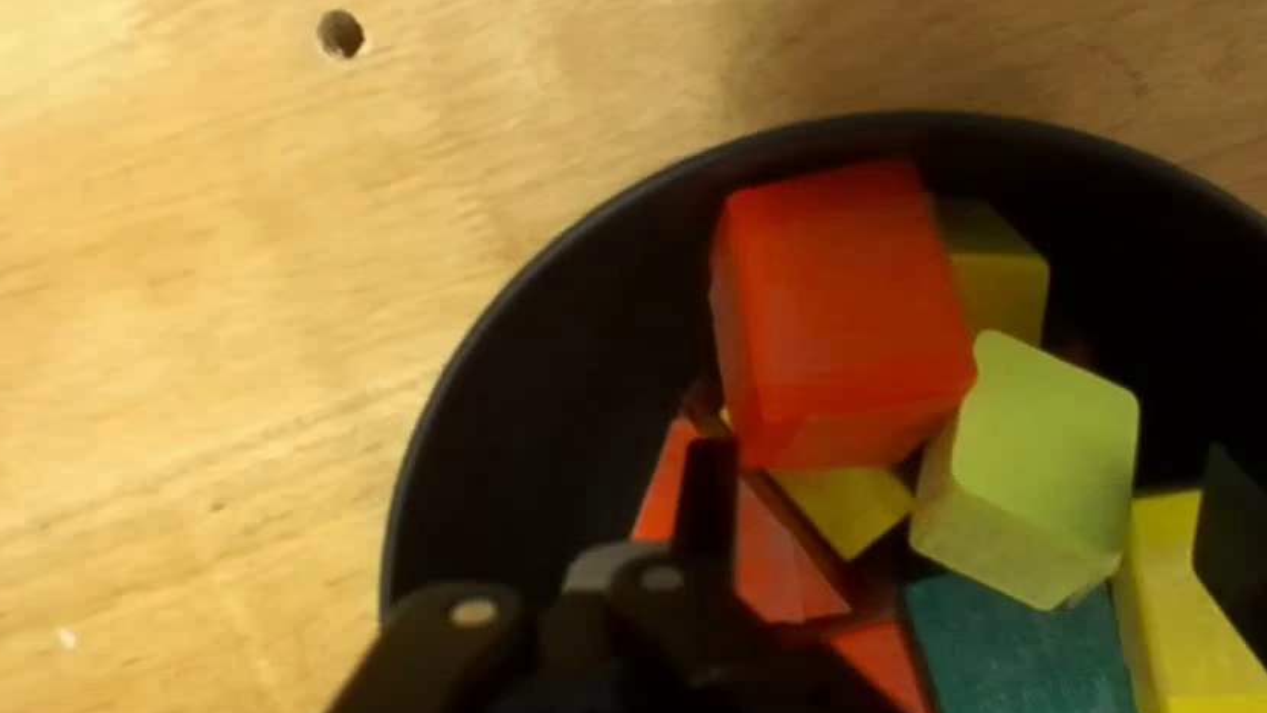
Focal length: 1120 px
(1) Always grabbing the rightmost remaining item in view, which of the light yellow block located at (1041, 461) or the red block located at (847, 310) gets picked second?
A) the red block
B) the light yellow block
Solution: A
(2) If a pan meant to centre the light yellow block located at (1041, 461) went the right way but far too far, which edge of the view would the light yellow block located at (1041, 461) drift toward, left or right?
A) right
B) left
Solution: B
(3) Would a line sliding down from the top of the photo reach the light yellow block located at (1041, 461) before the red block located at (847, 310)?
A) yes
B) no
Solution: B
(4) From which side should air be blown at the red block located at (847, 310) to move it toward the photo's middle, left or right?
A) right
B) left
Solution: A
